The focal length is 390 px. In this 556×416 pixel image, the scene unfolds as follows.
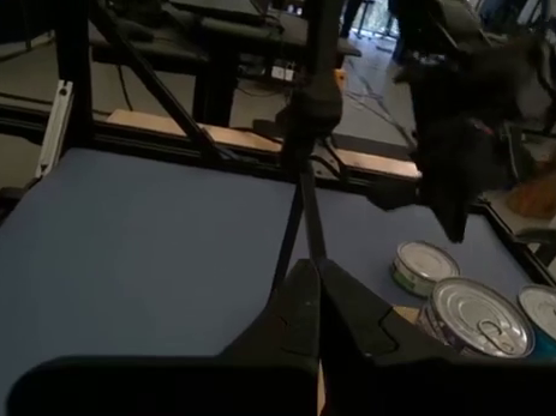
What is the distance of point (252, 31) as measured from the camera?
1.016 metres

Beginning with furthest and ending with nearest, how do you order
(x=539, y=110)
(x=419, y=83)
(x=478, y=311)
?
(x=419, y=83), (x=539, y=110), (x=478, y=311)

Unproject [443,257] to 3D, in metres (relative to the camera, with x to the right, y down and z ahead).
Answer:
(0.225, 0.067, 0.532)

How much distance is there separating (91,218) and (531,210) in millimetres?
2920

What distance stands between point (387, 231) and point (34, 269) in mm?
467

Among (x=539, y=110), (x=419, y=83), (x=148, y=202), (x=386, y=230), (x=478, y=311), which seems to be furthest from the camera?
(x=386, y=230)

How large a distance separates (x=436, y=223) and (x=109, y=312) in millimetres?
514

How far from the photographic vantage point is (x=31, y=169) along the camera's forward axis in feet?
1.849

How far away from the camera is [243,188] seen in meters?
0.617

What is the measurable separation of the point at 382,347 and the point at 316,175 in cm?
61.7

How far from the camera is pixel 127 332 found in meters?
0.364

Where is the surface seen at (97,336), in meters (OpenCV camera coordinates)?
(-0.166, 0.118, 0.354)

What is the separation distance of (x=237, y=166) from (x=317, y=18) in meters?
0.256

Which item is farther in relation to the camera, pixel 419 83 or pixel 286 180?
pixel 286 180

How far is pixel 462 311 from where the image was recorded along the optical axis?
0.330 metres

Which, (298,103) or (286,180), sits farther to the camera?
(286,180)

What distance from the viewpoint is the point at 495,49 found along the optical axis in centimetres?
35.4

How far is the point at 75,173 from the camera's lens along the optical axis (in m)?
0.556

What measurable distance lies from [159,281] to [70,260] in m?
0.099

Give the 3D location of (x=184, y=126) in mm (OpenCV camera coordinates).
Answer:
(-149, -130, 620)

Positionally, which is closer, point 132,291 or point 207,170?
point 132,291

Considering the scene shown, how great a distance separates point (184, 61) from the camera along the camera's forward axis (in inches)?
39.75

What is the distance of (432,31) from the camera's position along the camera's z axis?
39.5cm
